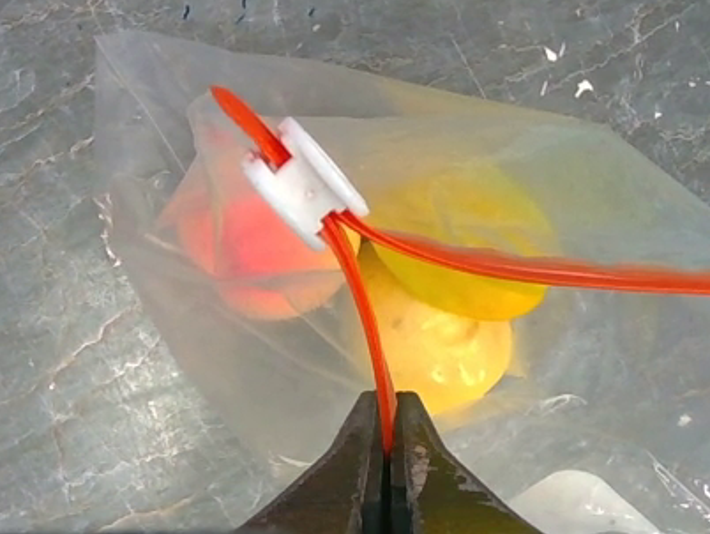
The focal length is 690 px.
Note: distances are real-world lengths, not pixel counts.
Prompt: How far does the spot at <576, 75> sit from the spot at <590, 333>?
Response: Estimated: 140 mm.

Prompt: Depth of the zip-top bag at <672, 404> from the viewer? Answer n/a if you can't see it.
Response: Depth: 391 mm.

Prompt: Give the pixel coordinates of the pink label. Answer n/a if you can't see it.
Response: n/a

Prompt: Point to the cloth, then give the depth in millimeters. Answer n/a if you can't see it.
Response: n/a

